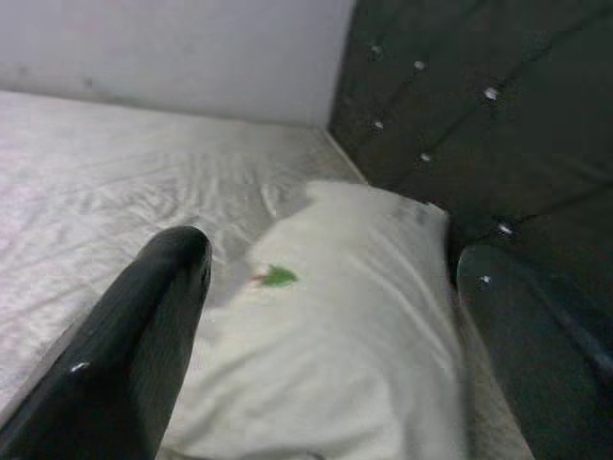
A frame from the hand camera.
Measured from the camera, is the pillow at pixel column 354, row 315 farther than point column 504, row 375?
yep
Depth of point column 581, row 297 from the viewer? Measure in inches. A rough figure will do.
3 inches
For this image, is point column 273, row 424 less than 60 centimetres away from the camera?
yep
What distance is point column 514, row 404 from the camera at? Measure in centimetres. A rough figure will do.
8 centimetres
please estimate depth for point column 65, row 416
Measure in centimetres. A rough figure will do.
5 centimetres
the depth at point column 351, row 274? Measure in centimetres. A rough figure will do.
47 centimetres
